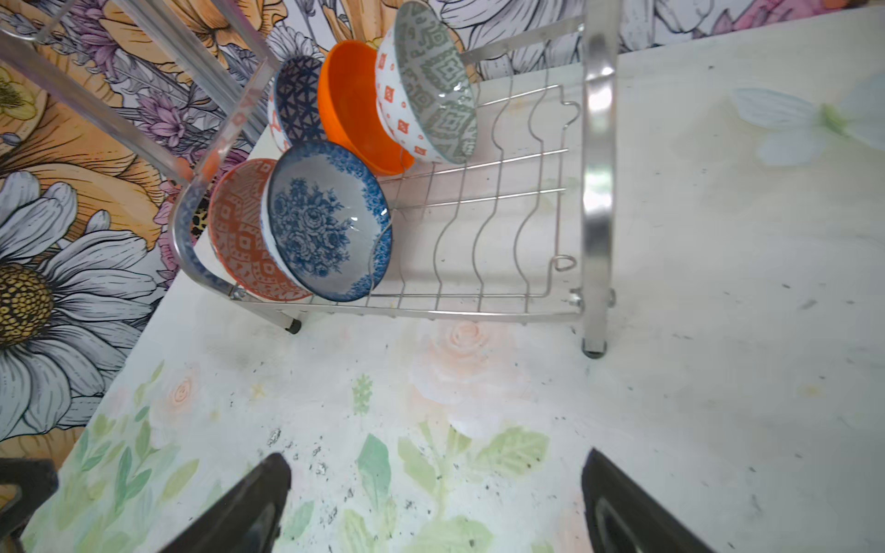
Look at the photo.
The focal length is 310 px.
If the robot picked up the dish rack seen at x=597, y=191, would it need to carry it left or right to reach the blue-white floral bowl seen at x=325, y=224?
Left.
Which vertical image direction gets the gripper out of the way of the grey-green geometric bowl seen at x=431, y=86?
Down.
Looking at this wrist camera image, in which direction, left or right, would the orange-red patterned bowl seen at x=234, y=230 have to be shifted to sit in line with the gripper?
Right.
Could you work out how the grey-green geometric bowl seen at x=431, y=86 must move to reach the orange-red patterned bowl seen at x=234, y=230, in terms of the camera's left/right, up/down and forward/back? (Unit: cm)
Left 18.0 centimeters, down 13.7 centimeters and back 2.3 centimeters.
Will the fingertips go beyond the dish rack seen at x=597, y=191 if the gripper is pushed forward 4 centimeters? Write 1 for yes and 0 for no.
0
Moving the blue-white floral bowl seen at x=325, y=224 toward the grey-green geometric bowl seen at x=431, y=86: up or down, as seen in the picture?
Up.
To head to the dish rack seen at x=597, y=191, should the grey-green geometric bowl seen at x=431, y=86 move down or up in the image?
Down.
